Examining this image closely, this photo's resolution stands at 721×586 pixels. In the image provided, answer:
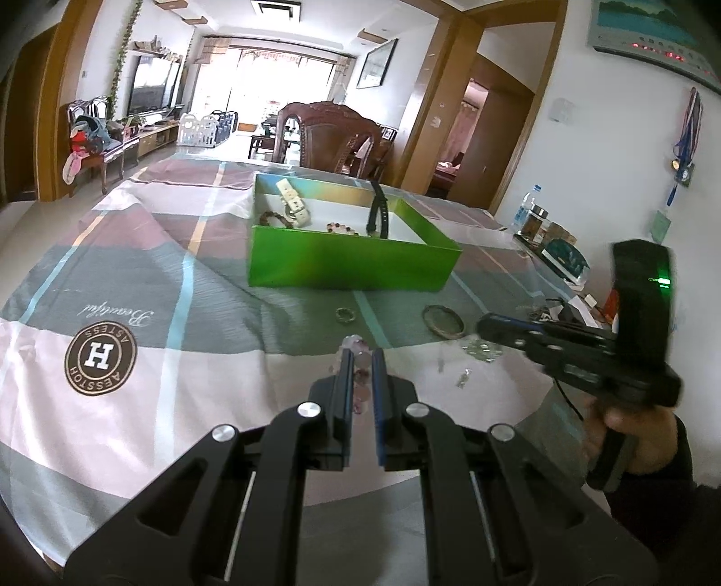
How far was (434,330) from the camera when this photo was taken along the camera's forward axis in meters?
0.325

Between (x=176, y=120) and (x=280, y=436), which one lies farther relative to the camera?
(x=176, y=120)

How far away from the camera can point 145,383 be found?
156 mm

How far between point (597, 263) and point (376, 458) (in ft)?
3.483

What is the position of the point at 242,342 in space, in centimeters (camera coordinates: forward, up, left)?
(22.4, -5.0, 10.4)

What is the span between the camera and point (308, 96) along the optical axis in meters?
4.702

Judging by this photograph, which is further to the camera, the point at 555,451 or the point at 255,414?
the point at 555,451

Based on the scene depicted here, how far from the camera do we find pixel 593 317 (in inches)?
21.72

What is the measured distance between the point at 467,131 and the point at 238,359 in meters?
5.361

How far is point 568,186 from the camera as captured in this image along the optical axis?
876 mm

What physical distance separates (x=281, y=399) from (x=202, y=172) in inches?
23.21

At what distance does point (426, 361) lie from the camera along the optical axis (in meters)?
0.280

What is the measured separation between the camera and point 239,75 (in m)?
3.956

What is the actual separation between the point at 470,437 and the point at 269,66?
6272mm

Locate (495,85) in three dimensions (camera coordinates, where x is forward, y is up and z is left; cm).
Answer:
(237.8, 240.1, -160.7)

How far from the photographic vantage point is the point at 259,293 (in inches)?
11.13

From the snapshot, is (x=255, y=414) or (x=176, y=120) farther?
(x=176, y=120)

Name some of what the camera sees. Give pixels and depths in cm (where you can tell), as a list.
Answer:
- wooden chair (329, 131): 101.2 cm
- silver bangle (444, 321)
- pale bead bracelet (356, 343)
- small ring (345, 314)
- green box (352, 266): 31.8 cm
- white watch (293, 203): 39.2 cm
